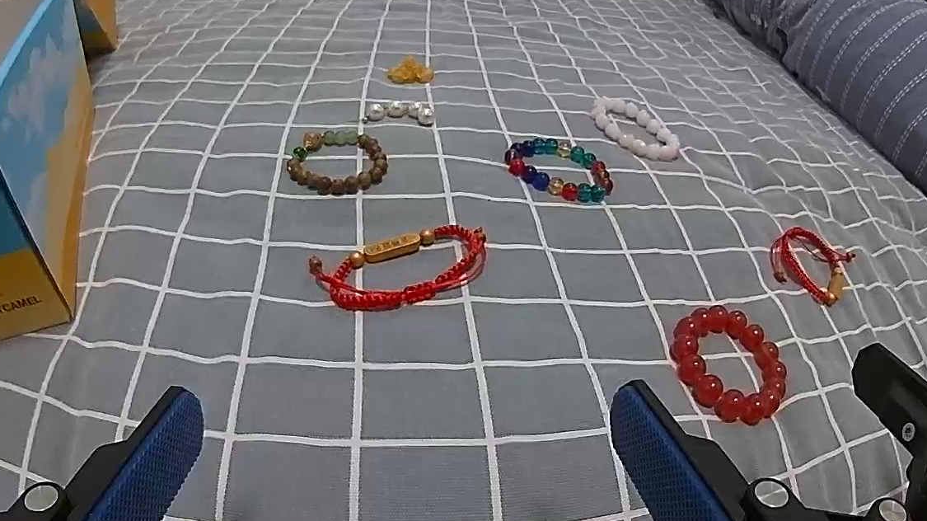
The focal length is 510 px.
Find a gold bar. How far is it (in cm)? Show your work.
Location: (401, 246)
Edges: (364, 256), (420, 240)
Span in the image = √((420 - 364)² + (256 - 240)²) = 58 px
Real span ≈ 3.0 cm
Distance from the camera = focal length × real span / span in the image = 510 × 3.0 / 58 = 26.4 cm
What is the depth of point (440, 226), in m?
0.272
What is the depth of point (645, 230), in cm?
28.4
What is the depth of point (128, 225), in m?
0.260
